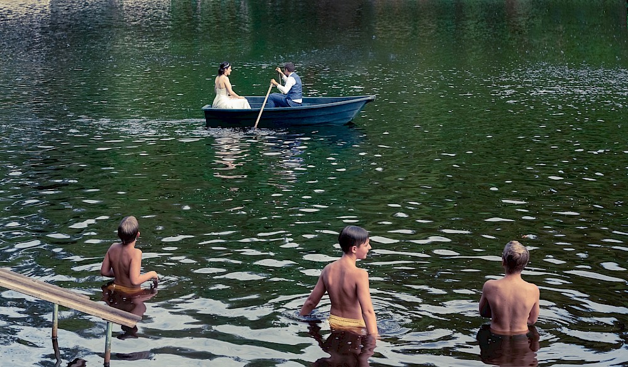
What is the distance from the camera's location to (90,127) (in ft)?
85.1

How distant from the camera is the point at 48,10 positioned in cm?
7731

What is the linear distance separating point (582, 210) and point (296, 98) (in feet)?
41.4

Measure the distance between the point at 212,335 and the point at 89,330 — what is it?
156cm

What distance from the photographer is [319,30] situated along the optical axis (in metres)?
62.3

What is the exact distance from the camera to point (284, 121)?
25938 millimetres

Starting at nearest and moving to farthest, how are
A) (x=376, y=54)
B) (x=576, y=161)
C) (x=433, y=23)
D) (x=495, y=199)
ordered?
(x=495, y=199) < (x=576, y=161) < (x=376, y=54) < (x=433, y=23)

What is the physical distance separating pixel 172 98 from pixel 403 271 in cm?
2143

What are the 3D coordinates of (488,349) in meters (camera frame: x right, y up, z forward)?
(2.03, -1.92, 9.12)

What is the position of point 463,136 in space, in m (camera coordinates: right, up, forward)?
(4.55, 1.43, 24.00)

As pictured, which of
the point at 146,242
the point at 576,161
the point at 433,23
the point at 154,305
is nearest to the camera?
the point at 154,305

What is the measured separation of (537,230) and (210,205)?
21.6 ft

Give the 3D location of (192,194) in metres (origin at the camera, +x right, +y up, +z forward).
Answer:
(-2.68, -0.24, 17.36)

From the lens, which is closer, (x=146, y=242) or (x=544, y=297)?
(x=544, y=297)

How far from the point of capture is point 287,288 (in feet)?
37.4

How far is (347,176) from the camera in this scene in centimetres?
1914

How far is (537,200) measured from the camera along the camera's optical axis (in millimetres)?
16547

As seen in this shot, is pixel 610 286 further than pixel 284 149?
No

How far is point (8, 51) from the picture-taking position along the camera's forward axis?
157ft

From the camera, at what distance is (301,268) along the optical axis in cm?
1231

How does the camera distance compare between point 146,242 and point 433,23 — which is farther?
point 433,23

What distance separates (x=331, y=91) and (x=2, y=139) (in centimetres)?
1473

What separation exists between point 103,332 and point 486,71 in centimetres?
3210
